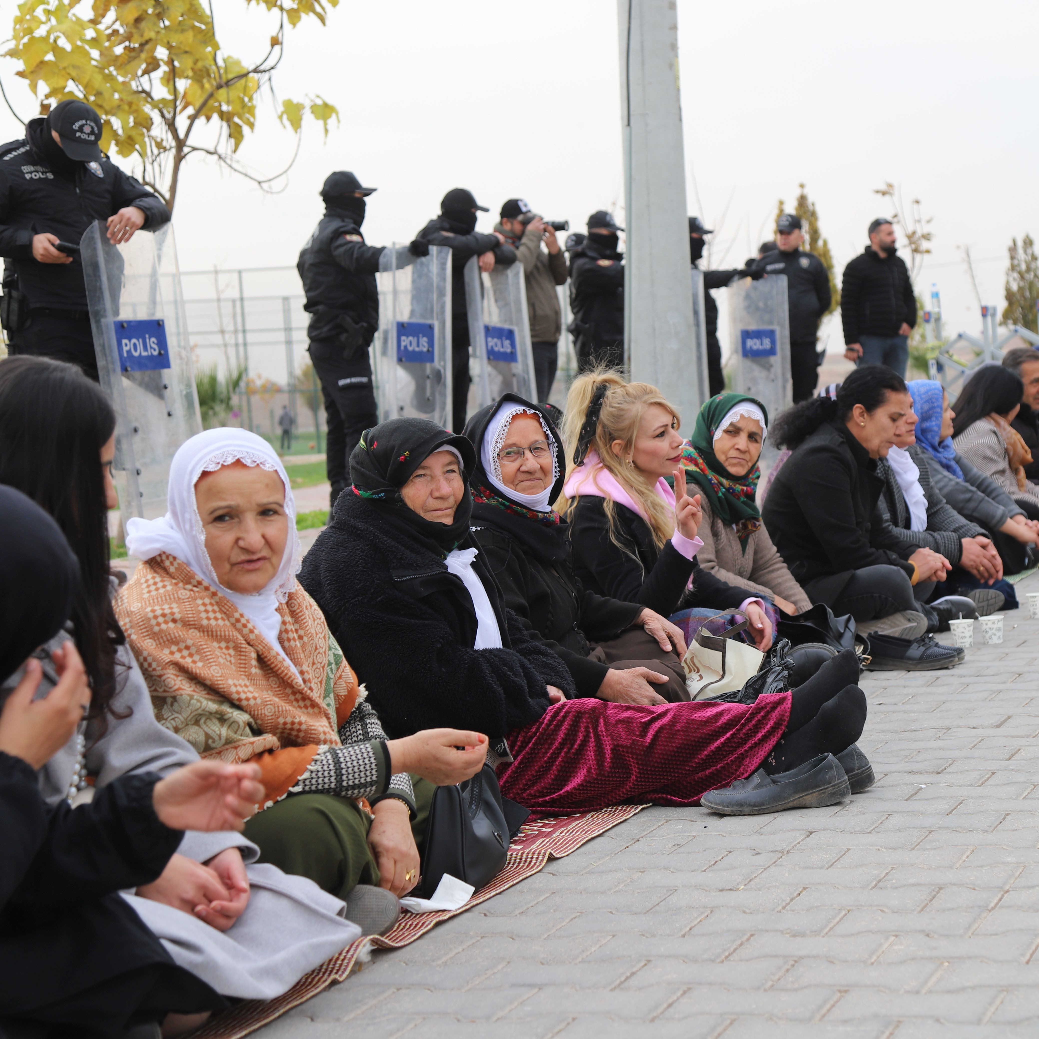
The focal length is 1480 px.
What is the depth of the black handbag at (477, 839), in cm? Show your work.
Endpoints: (488, 764), (412, 894)
Real span ~ 37.6 cm
Apparent span = sqrt((488 - 412)**2 + (894 - 764)**2) = 151 px
Distance from the camera = focal length * real span / apparent span = 1480 * 37.6 / 151 = 368.5 cm
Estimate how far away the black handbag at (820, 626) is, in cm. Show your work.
Endpoints: (776, 625), (855, 633)
Real span ~ 32.4 cm
Apparent span = sqrt((855 - 776)**2 + (633 - 625)**2) = 79 px
Distance from the camera = focal length * real span / apparent span = 1480 * 32.4 / 79 = 607.0 cm
